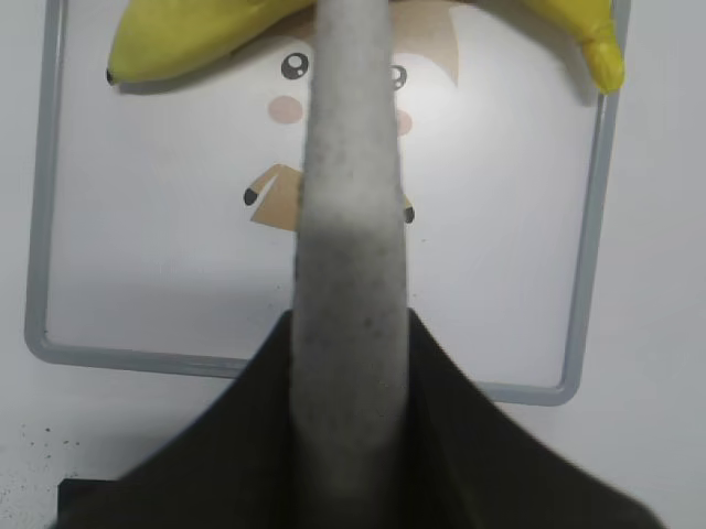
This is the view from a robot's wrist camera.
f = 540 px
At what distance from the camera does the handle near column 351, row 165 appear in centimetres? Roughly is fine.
8 cm
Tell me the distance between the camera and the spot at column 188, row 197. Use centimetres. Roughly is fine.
22 cm
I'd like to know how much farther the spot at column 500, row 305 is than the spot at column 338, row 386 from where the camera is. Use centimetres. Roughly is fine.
15 cm
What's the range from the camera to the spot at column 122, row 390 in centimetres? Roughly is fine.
23 cm
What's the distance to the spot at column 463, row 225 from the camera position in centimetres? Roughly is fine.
22 cm
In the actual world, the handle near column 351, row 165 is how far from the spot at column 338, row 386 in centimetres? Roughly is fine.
3 cm
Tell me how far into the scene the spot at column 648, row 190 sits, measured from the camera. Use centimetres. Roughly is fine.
23 cm
